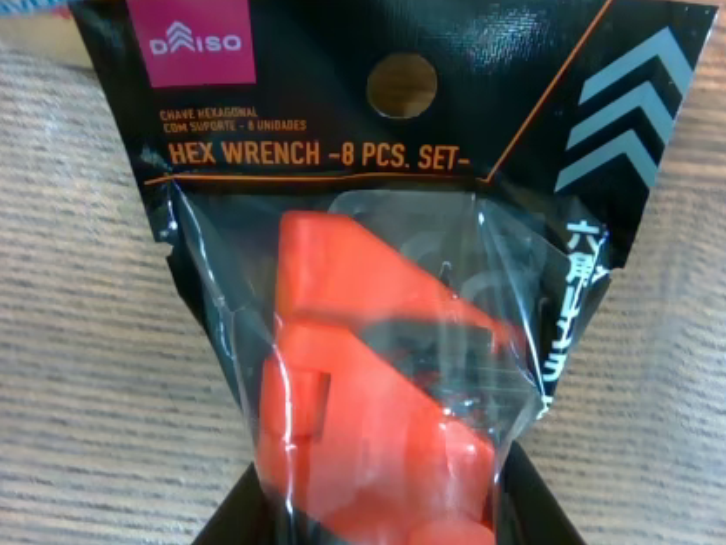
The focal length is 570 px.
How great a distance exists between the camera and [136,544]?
10.3 cm

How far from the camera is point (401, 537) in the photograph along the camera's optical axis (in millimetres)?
71

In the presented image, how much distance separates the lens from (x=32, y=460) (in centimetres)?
10.2

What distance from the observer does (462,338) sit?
0.076 metres

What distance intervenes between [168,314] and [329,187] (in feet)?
0.130

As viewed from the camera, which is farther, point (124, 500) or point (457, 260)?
point (124, 500)

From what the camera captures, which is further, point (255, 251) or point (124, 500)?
point (124, 500)

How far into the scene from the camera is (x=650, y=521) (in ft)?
0.331

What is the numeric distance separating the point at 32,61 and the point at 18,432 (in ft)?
0.211

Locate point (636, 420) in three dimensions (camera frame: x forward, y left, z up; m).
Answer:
(0.099, -0.050, -0.027)

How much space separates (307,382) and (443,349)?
0.019 m

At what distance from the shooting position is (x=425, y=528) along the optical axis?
7.1 centimetres

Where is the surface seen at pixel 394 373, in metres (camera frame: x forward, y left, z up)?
(0.074, -0.004, -0.013)

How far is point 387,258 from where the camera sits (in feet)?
0.254

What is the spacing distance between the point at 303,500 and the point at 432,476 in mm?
17

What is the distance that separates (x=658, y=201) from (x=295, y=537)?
8.0cm

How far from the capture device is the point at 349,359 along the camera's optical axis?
0.075 meters

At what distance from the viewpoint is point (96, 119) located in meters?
0.097

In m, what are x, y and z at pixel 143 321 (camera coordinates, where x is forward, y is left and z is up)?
(0.100, 0.038, -0.009)

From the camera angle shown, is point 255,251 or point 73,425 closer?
point 255,251
